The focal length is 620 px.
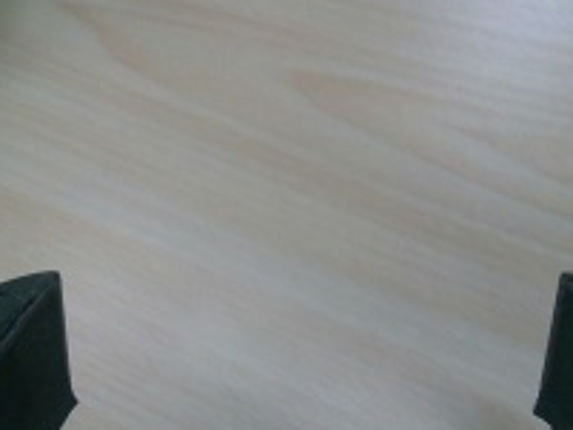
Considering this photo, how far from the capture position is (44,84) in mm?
183

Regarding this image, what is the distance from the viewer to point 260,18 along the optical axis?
192mm

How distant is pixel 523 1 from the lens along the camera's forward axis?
0.188 meters

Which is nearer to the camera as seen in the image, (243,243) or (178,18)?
(243,243)

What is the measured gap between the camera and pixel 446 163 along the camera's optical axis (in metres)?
0.155

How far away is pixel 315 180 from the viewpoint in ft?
0.506

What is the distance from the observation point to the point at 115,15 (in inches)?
7.83

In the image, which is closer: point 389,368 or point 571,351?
point 571,351

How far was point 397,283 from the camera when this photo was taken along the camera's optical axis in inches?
5.37

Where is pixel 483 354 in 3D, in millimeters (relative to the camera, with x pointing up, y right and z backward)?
(-28, 39, -126)

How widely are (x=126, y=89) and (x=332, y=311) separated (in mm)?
91

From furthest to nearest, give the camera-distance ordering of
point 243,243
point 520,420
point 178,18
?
point 178,18 > point 243,243 > point 520,420

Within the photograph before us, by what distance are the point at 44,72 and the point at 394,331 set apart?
130 millimetres

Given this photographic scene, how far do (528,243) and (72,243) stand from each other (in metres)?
0.106

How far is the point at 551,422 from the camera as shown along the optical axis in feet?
0.365

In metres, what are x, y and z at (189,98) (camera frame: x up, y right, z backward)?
(0.032, -0.027, -0.174)

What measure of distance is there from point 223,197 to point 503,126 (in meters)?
0.072

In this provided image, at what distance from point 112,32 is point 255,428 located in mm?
133

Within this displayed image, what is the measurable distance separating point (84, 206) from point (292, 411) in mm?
75

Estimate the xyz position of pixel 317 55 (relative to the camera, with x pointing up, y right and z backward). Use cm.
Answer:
(4.5, 0.8, -18.1)

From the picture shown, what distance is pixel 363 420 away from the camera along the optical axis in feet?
0.390

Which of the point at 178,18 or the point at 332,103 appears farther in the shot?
the point at 178,18

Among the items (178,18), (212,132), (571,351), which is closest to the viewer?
(571,351)
